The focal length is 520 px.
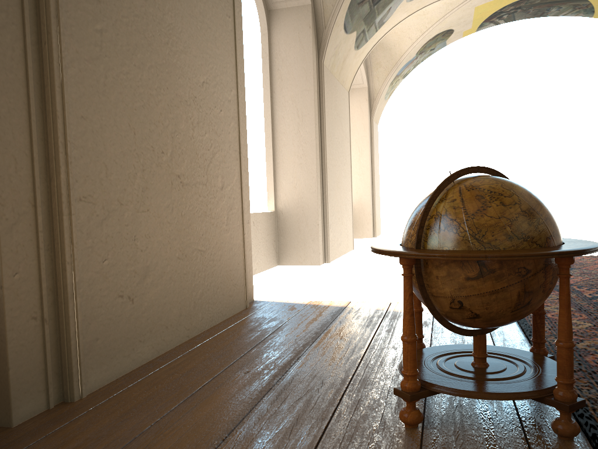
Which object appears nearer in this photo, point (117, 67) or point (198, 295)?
point (117, 67)

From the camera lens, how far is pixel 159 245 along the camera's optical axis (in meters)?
4.50

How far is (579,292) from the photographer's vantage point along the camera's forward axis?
6.53 metres

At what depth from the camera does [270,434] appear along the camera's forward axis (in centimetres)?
285

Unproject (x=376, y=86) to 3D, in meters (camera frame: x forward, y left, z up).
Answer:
(17.95, -2.68, 5.13)

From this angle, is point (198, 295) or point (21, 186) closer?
point (21, 186)

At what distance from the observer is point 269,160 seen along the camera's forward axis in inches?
420

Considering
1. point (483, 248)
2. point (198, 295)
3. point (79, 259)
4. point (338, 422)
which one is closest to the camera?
point (483, 248)

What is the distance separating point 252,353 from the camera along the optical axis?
4.41 meters

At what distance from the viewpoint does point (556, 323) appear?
4974 mm

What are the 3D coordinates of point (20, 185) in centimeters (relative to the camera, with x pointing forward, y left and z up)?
(315, 169, 30)

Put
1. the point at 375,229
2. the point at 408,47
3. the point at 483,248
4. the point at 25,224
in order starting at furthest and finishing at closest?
1. the point at 375,229
2. the point at 408,47
3. the point at 25,224
4. the point at 483,248

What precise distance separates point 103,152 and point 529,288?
9.76 feet

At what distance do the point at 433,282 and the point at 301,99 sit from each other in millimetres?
8241

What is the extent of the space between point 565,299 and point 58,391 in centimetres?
313

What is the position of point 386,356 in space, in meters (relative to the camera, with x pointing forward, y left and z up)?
(4.22, -0.72, -0.99)

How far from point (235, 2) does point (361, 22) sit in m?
6.51

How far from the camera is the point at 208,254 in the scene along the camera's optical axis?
17.8 feet

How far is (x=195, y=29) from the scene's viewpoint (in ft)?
17.2

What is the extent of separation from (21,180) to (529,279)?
2979 mm

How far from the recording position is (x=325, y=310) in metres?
6.12

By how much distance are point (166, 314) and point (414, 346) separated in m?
2.52

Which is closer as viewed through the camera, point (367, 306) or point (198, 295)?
point (198, 295)
